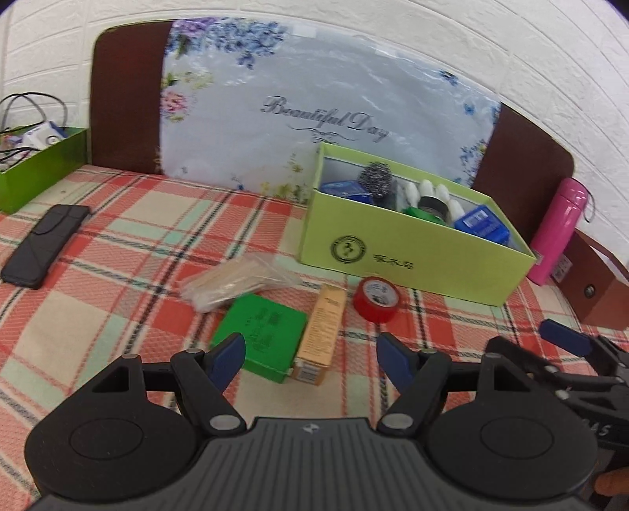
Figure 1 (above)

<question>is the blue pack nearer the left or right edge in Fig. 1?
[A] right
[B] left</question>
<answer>A</answer>
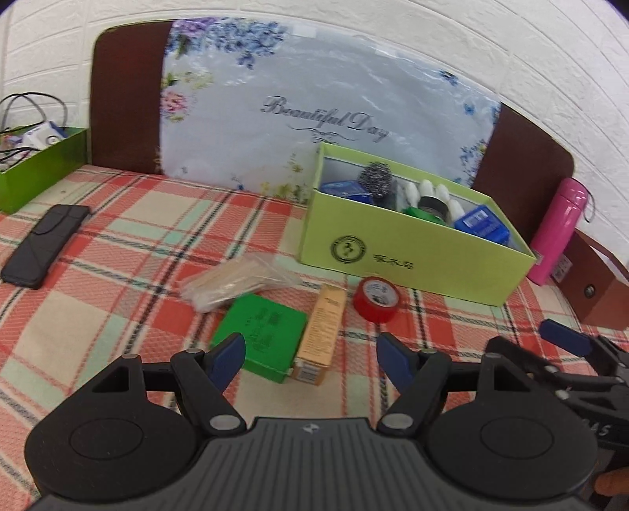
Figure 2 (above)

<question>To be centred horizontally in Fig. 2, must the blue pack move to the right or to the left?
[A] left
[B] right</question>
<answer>A</answer>
